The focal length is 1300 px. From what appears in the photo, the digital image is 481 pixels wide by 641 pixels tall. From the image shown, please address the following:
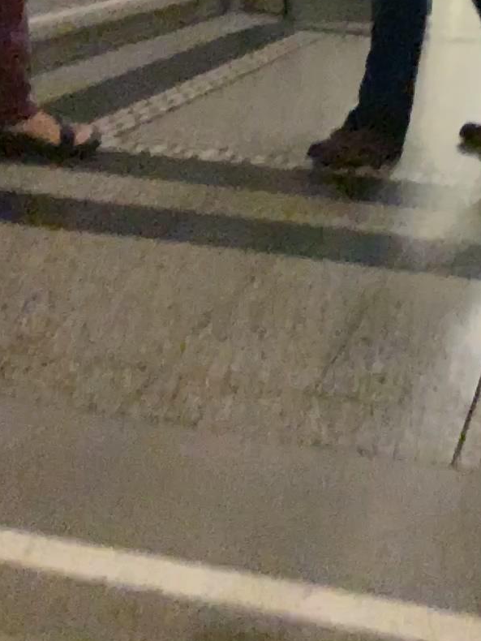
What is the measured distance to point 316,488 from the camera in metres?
1.41

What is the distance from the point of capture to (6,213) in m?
2.32

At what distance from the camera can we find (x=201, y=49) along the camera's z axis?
411 cm

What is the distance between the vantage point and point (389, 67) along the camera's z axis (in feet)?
9.33

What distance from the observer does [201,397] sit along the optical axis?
1.63 metres

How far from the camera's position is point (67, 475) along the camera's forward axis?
1.42 meters

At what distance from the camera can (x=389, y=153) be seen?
2825 mm

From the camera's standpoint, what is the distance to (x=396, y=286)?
2.02 m

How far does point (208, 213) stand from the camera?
7.79ft
